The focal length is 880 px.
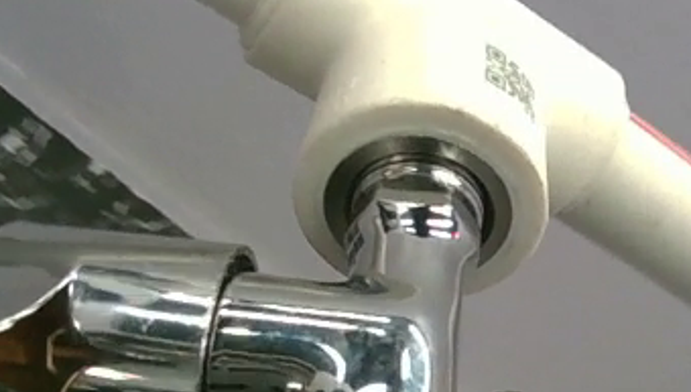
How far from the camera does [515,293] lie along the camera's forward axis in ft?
2.047

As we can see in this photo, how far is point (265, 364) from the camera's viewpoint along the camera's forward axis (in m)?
0.097

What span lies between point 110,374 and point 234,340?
0.55 inches

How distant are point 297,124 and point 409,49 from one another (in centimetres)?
49.2

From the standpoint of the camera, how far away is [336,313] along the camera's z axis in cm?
10.0

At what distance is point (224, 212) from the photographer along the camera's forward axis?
2.184 ft

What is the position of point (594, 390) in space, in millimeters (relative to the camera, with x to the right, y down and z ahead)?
(187, 146, 635)

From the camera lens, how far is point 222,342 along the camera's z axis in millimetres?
98

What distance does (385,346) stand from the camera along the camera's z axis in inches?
3.82

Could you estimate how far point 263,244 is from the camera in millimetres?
667

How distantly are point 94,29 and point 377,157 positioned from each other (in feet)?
1.822

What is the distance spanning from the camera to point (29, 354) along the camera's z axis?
0.100 metres

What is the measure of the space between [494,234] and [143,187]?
563 mm

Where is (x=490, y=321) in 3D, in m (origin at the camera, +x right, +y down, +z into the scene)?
(0.108, 0.093, 0.639)

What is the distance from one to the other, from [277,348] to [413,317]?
1.6 cm

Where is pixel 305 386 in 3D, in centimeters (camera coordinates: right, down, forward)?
(-0.4, 2.1, 9.5)

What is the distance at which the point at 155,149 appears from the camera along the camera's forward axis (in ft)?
2.180

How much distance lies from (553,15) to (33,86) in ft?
1.212
